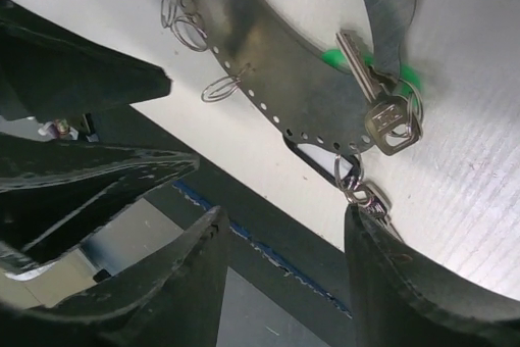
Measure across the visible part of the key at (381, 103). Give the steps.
Physical span ≈ 5.2 cm
Opposite edges: (346, 32), (404, 148)
Span in the image = √((404 - 346)² + (148 - 32)²) = 130 px
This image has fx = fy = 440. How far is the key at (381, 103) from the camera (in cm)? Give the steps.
Depth = focal length × physical span / span in the image = 440 × 5.2 / 130 = 17.6 cm
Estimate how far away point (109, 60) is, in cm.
19.3
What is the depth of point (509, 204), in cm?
17.1
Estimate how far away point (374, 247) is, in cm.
10.1
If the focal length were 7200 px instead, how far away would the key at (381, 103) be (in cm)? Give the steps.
Depth = focal length × physical span / span in the image = 7200 × 5.2 / 130 = 288.0 cm
